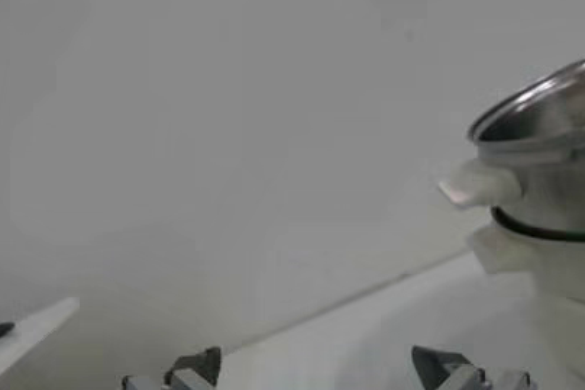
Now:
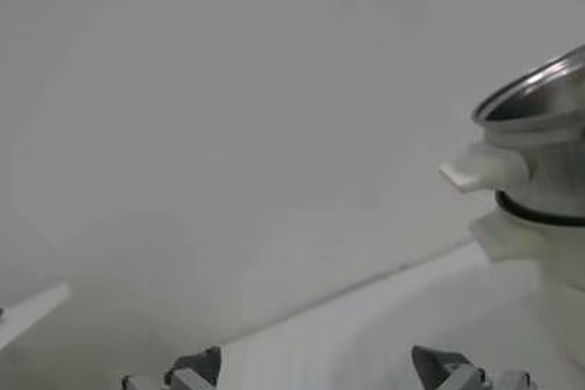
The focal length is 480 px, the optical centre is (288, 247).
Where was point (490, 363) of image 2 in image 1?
[490, 366]
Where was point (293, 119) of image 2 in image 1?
[294, 133]
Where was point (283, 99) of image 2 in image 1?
[284, 114]
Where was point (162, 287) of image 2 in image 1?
[168, 298]
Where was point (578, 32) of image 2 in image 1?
[569, 46]
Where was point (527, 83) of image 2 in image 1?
[518, 101]
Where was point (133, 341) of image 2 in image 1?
[140, 351]
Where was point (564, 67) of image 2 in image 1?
[553, 85]
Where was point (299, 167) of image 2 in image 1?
[300, 179]
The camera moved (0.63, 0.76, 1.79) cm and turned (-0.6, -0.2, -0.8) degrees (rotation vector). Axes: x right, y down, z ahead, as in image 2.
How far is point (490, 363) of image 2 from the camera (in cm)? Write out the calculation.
In image 1: (490, 366)
Lens distortion: small
Corrected for the turn = (490, 366) rotated by (0.6, 0.2, 0.8) degrees = (490, 364)
Parallax in y = 364 - 363 = 1 px, too small to triangulate
Estimated depth ≈ 44.5 cm
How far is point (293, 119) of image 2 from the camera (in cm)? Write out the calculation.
In image 1: (294, 133)
Lens distortion: small
Corrected for the turn = (294, 133) rotated by (0.6, 0.2, 0.8) degrees = (297, 128)
Parallax in y = 128 - 119 = 9 px, too small to triangulate
Estimated depth ≈ 66.1 cm
